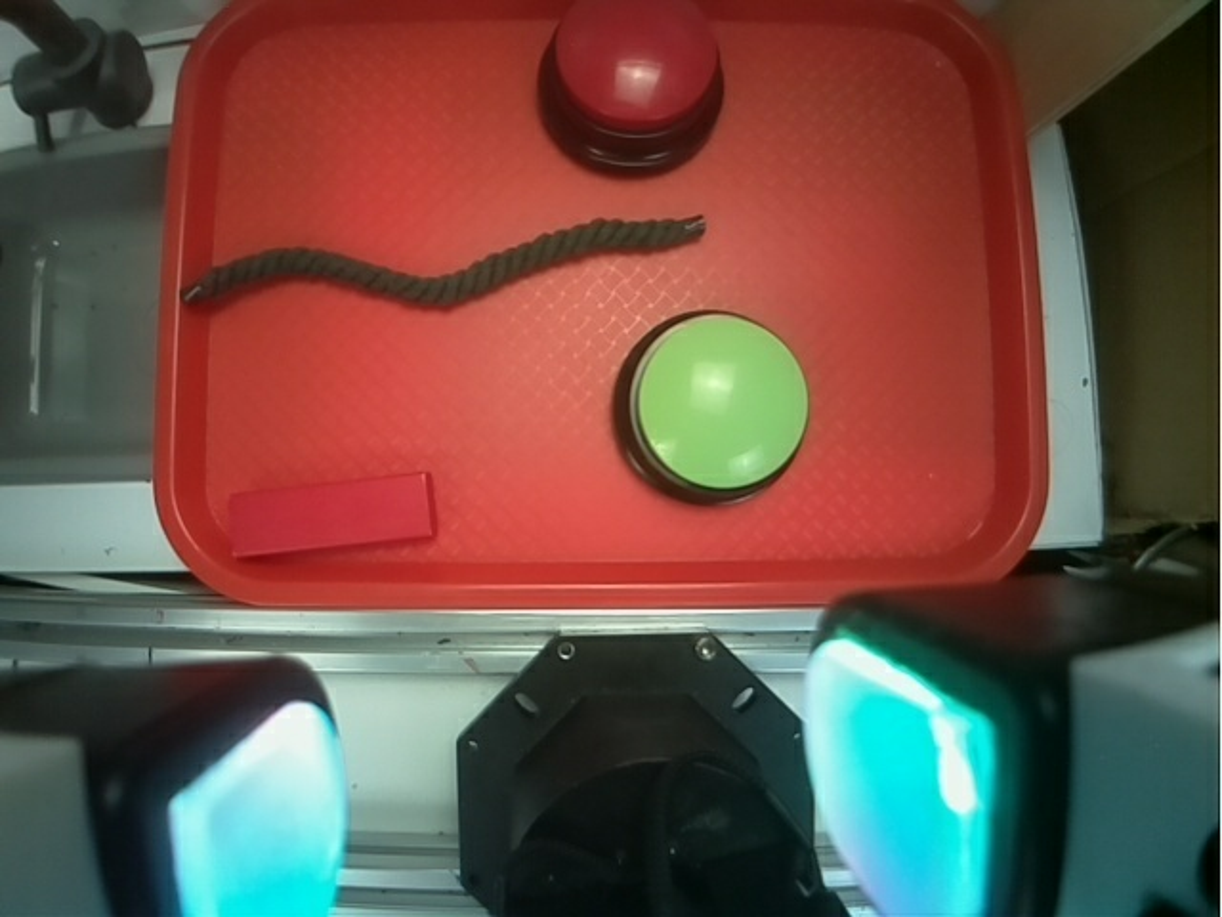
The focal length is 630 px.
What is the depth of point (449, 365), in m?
0.291
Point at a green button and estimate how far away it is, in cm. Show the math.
Position in the image: (718, 405)
Opposite edges: (632, 401), (808, 401)
Size in the image = 808 - 632 = 176 px
True size ≈ 7.3 cm
Depth = focal length · true size / size in the image = 630 · 7.3 / 176 = 26.1 cm
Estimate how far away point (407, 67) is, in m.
0.297
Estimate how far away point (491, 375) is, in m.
0.291
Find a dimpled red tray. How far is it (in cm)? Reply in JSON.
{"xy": [898, 230], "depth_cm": 29.5}
